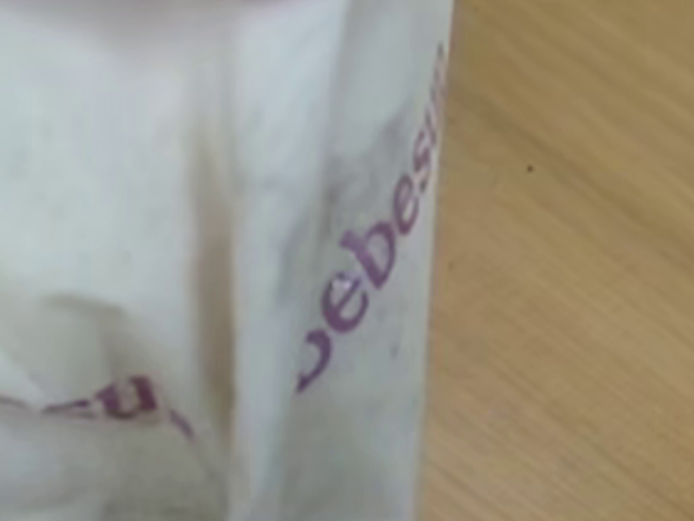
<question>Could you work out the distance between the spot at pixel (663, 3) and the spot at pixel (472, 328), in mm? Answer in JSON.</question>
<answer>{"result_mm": 128}</answer>
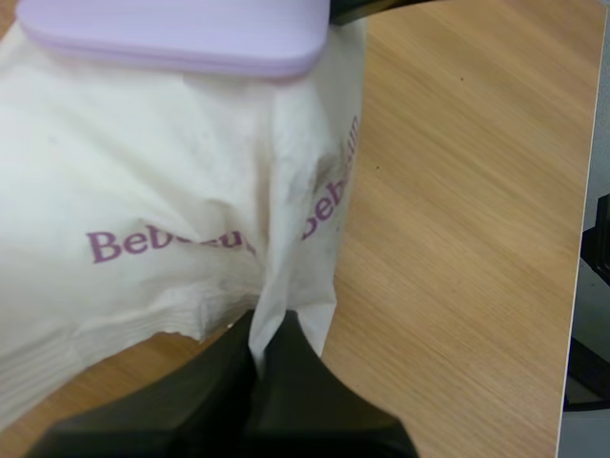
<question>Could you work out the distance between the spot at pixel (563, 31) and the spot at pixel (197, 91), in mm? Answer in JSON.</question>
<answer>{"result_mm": 494}</answer>
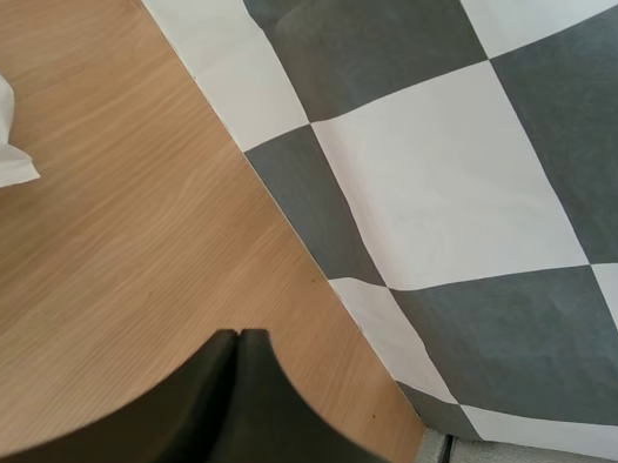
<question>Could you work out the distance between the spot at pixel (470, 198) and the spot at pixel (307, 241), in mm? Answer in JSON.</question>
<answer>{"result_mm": 185}</answer>
